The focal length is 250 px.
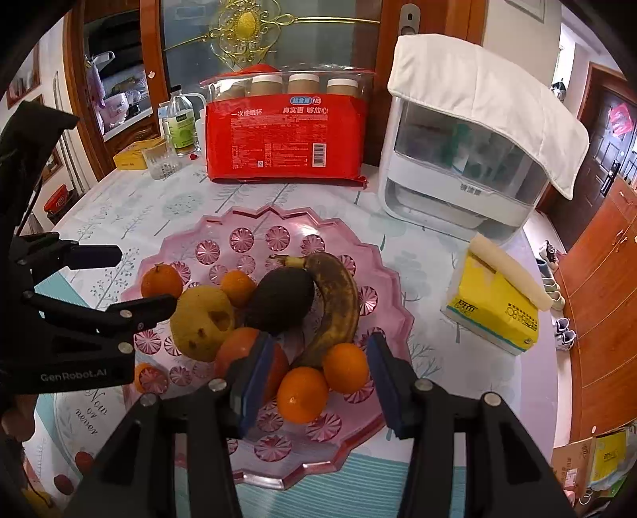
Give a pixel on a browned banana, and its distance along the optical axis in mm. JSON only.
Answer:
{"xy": [339, 302], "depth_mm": 211}

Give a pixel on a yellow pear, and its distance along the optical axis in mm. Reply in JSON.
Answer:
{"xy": [203, 318], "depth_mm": 189}

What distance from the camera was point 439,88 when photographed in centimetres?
18.3

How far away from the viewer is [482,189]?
258 mm

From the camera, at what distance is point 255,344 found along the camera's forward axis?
10.4 cm

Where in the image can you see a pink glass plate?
(247, 219)

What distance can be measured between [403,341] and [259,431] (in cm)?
14.0

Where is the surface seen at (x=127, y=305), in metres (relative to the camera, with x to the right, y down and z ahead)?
(-0.105, 0.017, 0.102)

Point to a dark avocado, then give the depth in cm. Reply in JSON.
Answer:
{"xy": [278, 299], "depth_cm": 22.0}

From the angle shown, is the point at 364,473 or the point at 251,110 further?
the point at 251,110

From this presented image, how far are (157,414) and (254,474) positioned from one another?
0.357 ft

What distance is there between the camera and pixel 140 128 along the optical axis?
1.038m

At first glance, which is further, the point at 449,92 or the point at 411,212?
the point at 411,212

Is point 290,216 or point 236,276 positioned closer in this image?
point 236,276

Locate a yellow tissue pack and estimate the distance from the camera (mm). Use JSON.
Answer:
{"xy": [494, 311], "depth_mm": 219}

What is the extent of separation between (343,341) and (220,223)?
19.0cm

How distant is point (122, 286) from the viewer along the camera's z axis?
0.898 feet

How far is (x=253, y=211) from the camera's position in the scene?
0.889 ft

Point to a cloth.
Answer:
[494,96]

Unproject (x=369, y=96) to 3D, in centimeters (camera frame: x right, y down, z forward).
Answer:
(9.5, -33.6, 36.4)

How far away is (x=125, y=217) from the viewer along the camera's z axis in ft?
1.206

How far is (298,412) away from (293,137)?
0.384 meters

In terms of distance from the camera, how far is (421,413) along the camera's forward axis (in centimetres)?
6.6
